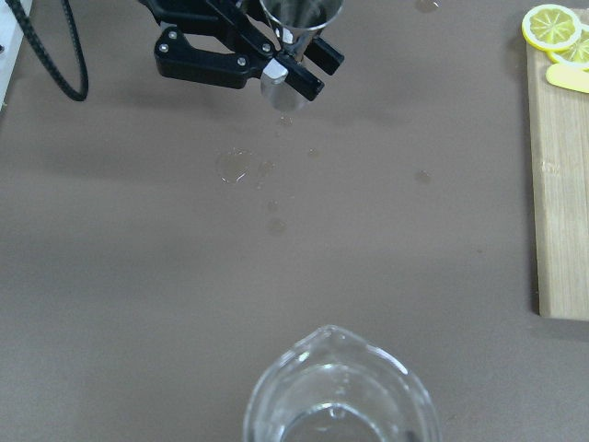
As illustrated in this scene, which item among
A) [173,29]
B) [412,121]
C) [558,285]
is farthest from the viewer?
[412,121]

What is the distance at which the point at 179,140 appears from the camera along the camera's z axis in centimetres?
45.1

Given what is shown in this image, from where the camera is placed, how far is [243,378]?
1.283ft

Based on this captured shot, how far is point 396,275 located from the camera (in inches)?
16.11

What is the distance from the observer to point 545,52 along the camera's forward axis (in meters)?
0.440

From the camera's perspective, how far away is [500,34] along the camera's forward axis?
46.9 centimetres

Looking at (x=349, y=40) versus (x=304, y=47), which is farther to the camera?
(x=349, y=40)

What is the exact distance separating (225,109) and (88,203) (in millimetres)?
173

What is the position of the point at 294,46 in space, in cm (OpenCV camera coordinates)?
(-0.1, -10.7, 26.3)

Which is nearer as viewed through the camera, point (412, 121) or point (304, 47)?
point (304, 47)

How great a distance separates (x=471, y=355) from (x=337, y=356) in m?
0.123

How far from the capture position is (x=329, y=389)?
38.5 cm

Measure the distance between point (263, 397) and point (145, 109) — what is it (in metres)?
0.320

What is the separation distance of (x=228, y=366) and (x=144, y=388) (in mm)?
79

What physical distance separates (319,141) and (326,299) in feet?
0.537

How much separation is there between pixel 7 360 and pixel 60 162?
20.1cm

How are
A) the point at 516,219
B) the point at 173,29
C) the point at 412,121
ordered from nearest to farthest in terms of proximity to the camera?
the point at 173,29, the point at 516,219, the point at 412,121

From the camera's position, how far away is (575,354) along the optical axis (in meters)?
0.386

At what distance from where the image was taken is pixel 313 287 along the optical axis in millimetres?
409

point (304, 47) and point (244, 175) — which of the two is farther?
point (244, 175)

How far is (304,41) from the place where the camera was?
10.22 inches

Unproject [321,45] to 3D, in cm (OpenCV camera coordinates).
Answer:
(1.7, -11.6, 28.5)

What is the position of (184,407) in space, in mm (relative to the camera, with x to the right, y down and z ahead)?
(-101, 171, 387)
